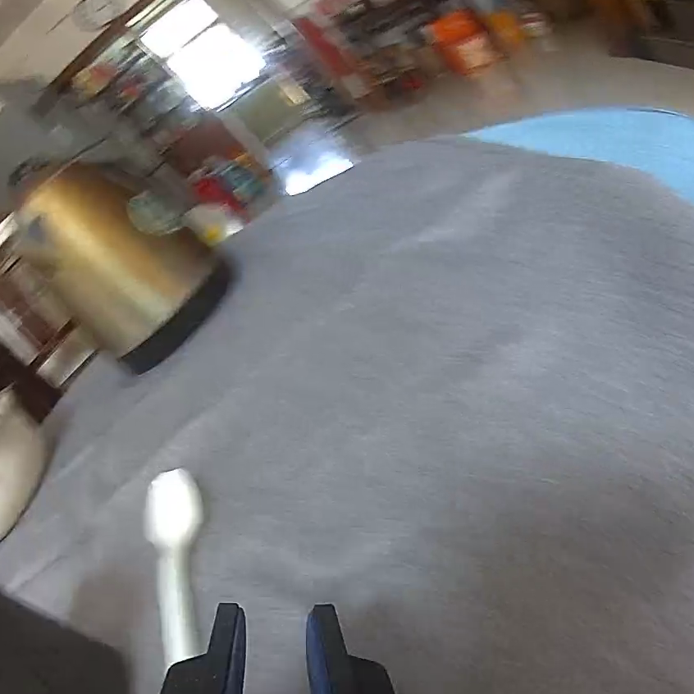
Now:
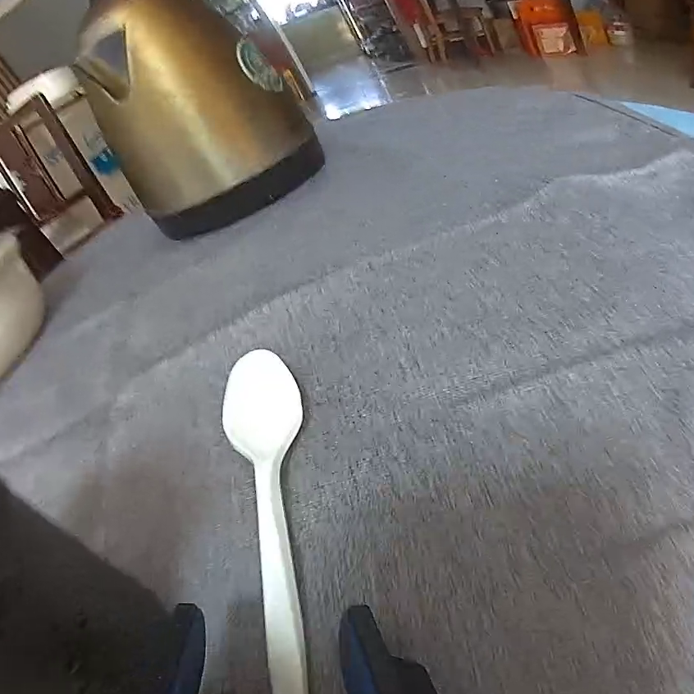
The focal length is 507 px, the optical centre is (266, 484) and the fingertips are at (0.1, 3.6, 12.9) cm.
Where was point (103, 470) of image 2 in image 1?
[87, 577]
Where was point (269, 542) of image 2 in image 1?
[176, 620]
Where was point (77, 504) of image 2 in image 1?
[74, 605]
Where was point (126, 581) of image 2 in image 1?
[111, 656]
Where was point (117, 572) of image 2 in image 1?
[105, 649]
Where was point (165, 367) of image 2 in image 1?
[125, 488]
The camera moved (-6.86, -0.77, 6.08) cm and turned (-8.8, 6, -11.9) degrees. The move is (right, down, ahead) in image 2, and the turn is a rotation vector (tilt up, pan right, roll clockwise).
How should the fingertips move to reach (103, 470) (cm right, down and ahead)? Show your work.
Match in image 1: (87, 577)
Lens distortion: too large to triangulate
Estimated depth ≈ 22.5 cm
Right of the camera ≈ -7.5 cm
Down from the camera ≈ -0.6 cm
Offset = (right, down, depth) - fingertips = (-7.5, -0.6, 22.5) - (0.1, 3.6, 12.9) = (-7.6, -4.2, 9.6) cm
Between the fingers? no
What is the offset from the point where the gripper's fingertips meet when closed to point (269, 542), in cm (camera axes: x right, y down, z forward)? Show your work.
Match in image 1: (176, 620)
Lens distortion: small
With the camera's turn undone = (176, 620) rotated by (8.8, -6, 11.9) degrees = (105, 515)
Shift in x = 105 - 269 = -164 px
Pixels from centre = 105 - 266 = -161 px
Depth = (focal length · move right - pixels from centre · move ahead) / shift = (507 · (-6.86) - (-161) · 6.08) / (-164) = (-3478.02 - (-978.88)) / (-164) = -2499.14 / (-164) = 15.2 cm
Right of the camera = (x - centre x) · depth / focal length = (269 - 266) · 15.2 / 507 = 0.1 cm
Down from the camera = (y - centre y) · depth / focal length = (542 - 484) · 15.2 / 507 = 1.7 cm
Offset = (right, down, depth) - fingertips = (0.1, 1.7, 15.2) - (0.1, 3.6, 12.9) = (0.0, -1.9, 2.3) cm
Between the fingers? no
